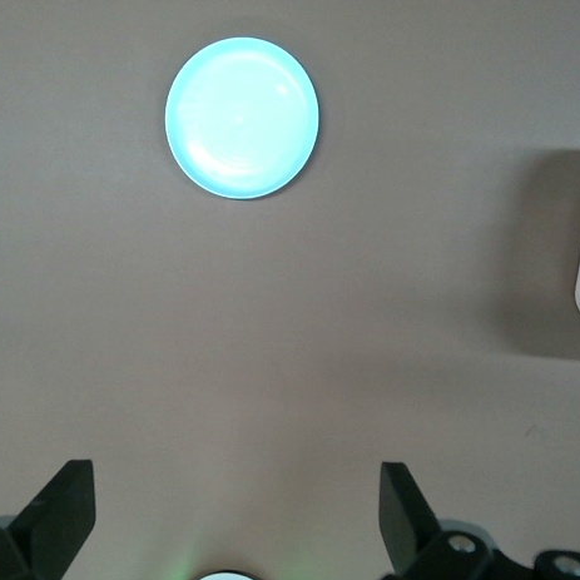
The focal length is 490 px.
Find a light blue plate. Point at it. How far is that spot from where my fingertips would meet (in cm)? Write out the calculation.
Where the fingertips would meet: at (236, 489), depth ≈ 16.4 cm
Light blue plate: at (242, 107), depth ≈ 58.6 cm
Forward = object depth - fingertip depth = 58.6 - 16.4 = 42.2 cm
Right of the fingertips ≈ -2.0 cm
Down from the fingertips ≈ -30.3 cm
Straight-line distance = √(forward² + right² + down²) = √(42.2² + (-2.0)² + (-30.3)²) = 52.0 cm
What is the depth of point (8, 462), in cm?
70.5
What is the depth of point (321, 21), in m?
0.572
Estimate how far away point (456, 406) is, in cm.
64.4
